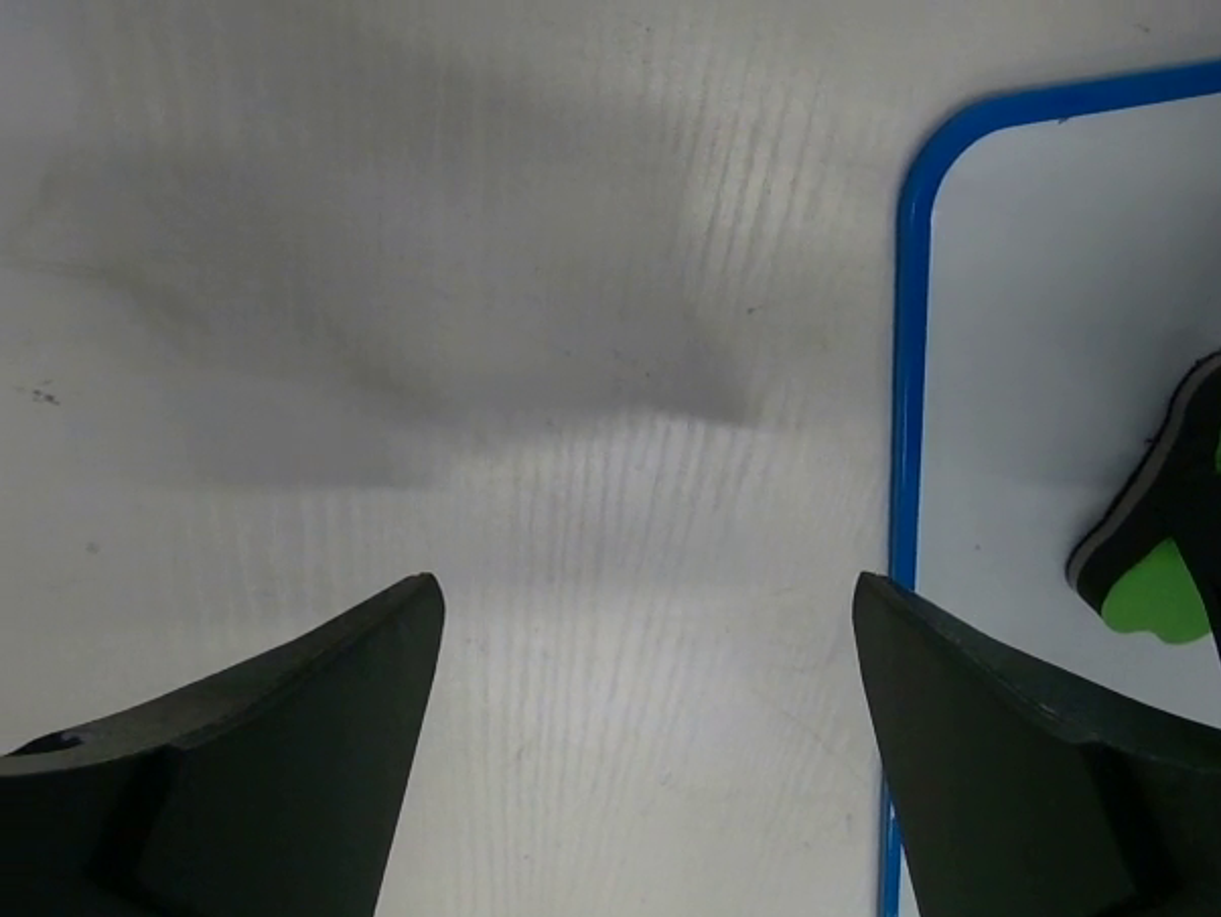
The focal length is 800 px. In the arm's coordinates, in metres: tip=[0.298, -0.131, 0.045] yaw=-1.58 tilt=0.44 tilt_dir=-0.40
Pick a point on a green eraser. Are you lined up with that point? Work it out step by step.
Green eraser: at (1157, 597)
Going straight down, the gripper lands at: (619, 504)
Offset right in the image ≈ 0.132 m
Offset up in the image ≈ -0.030 m
Image right, in the arm's axes = (cos(yaw), sin(yaw)) = (cos(-1.58), sin(-1.58)) = (-0.009, -1.000)
Image up, in the arm's axes = (-sin(yaw), cos(yaw)) = (1.000, -0.009)
Move = offset right × image right + offset up × image up = 0.132 × (-0.009, -1.000) + (-0.030) × (1.000, -0.009) = (-0.031, -0.132) m
Target = tip + move = (0.298, -0.131) + (-0.031, -0.132) = (0.267, -0.263) m
Length of the move = √((-0.031)² + (-0.132)²) = 0.136 m
Lined up (within 0.02 m)? 0.136 ≥ 0.02, so no
